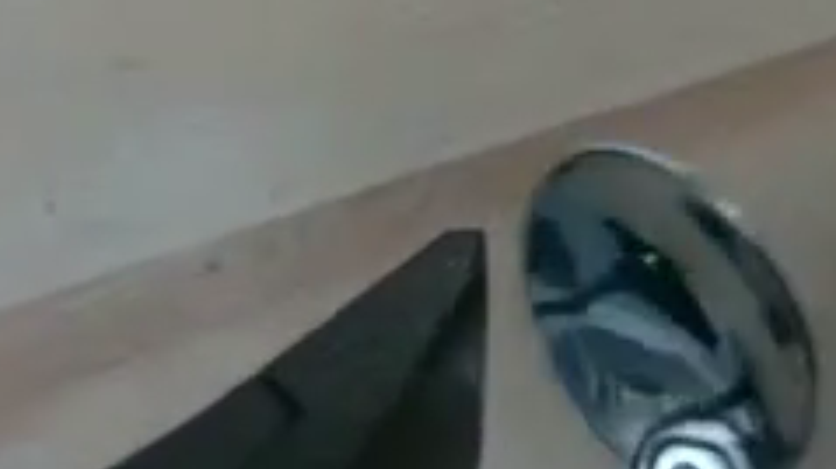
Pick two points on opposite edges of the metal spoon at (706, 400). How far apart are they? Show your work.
True span ≈ 2.3 cm
Endpoints: (598, 439), (815, 361)
Apparent span = √((815 − 598)² + (439 − 361)²) = 231 px
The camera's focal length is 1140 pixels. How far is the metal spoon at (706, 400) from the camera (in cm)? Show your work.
Depth = focal length × true span / apparent span = 1140 × 2.3 / 231 = 11.4 cm
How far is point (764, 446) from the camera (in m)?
0.106
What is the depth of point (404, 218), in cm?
11.7
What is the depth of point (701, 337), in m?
0.106
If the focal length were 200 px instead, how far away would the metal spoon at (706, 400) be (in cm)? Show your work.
Depth = focal length × true span / apparent span = 200 × 2.3 / 231 = 2.0 cm
